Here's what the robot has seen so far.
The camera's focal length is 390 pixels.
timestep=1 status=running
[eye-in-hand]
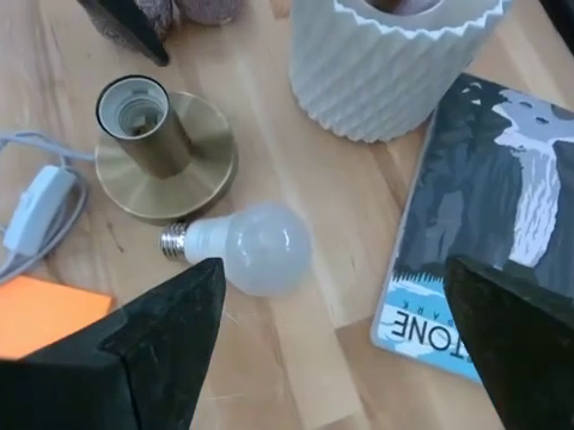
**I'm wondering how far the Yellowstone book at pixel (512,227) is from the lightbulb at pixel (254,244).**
18.3 cm.

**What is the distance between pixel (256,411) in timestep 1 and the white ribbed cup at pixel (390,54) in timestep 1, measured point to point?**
22.1 cm.

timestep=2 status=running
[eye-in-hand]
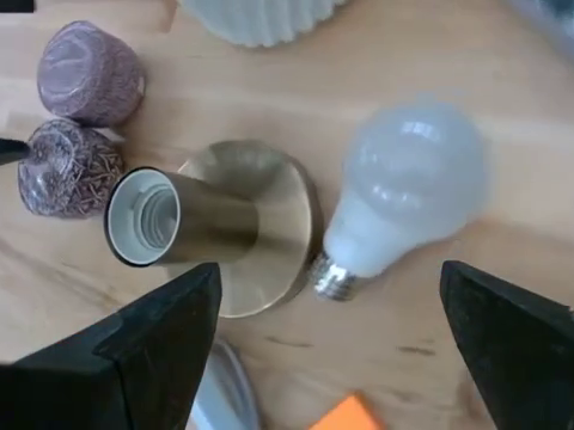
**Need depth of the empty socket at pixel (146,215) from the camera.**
16.6 cm.

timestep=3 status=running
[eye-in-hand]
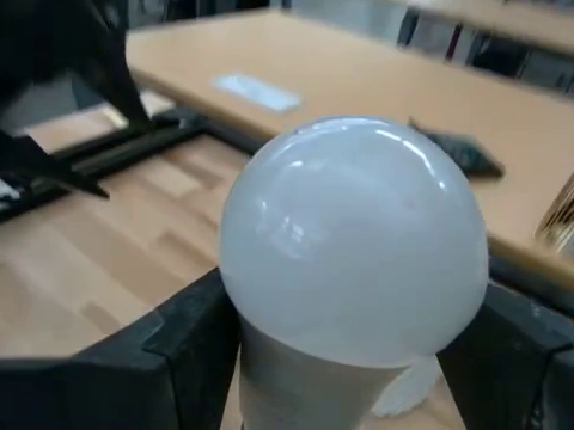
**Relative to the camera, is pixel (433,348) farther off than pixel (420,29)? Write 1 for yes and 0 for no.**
0

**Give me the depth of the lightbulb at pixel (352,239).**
6.7 cm.

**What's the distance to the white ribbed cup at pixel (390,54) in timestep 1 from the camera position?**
18.6 cm.

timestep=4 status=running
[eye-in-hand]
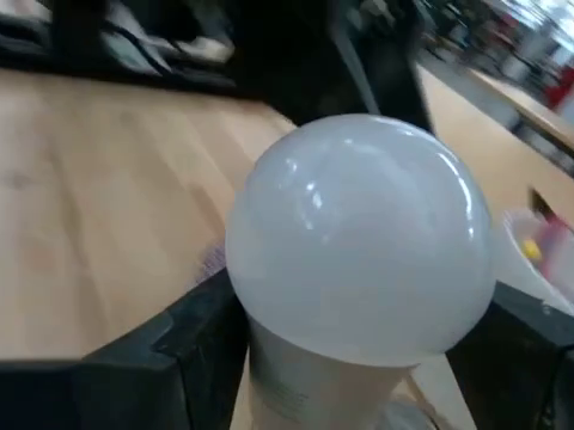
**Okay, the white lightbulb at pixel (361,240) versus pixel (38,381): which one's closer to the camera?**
Pixel (38,381).

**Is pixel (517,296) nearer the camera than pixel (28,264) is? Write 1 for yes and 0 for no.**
1

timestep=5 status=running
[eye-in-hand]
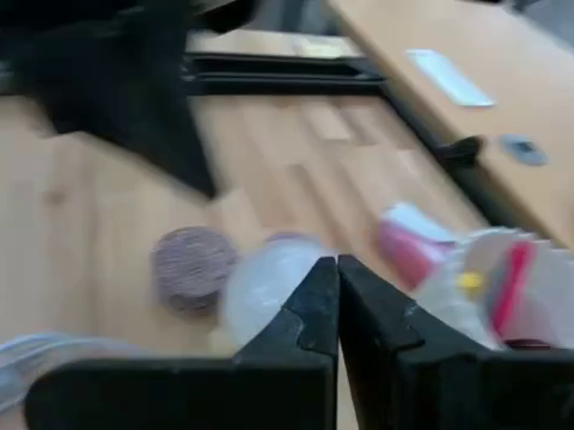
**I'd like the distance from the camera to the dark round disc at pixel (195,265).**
27.2 cm.

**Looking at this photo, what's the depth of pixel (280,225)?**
36.5 cm.

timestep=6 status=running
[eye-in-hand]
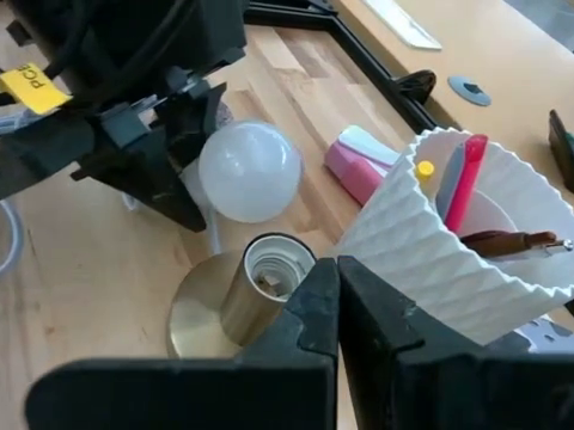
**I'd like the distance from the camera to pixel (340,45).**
53.6 cm.

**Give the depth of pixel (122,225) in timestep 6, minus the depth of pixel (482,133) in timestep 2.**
8.8 cm.

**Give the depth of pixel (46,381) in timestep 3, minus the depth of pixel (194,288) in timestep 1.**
-5.0 cm.

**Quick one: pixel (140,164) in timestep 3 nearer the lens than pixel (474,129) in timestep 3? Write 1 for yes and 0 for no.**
1

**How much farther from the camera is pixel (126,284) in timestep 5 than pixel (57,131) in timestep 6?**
12.9 cm.

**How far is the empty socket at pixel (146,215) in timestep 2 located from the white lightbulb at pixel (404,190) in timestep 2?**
10.6 cm.

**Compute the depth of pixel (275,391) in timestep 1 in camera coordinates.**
24.5 cm.

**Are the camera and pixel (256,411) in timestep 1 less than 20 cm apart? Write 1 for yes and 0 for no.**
0

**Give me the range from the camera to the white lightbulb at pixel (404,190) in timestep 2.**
14.0 cm.

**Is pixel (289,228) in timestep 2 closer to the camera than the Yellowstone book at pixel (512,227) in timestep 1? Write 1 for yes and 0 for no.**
1

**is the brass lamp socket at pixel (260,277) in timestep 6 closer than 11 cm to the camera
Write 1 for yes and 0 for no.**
0

